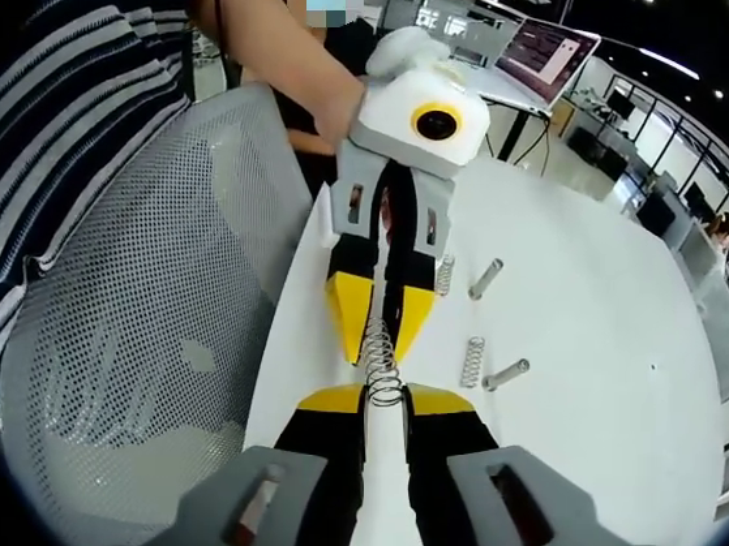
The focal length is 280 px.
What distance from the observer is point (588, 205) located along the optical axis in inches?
22.08

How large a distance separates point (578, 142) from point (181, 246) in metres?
5.095

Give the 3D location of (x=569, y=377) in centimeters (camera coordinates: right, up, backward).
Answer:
(23.8, -12.2, -24.0)

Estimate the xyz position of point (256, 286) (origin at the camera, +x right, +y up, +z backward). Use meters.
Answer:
(-0.109, -0.013, -0.263)

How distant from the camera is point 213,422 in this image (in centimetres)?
17.9

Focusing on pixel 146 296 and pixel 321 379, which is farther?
pixel 321 379

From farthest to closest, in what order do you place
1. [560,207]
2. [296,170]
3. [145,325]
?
[560,207], [296,170], [145,325]

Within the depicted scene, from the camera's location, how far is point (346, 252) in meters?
0.149

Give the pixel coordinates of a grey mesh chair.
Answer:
(141, 340)

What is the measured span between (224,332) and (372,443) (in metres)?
0.155

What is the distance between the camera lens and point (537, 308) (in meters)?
0.302

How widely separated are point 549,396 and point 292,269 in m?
0.308

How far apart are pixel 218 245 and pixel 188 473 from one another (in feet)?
0.627

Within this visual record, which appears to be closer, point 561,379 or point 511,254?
point 561,379

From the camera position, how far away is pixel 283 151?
0.937 ft

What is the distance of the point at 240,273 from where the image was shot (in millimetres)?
243

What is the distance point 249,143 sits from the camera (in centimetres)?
23.5

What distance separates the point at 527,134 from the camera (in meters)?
2.798
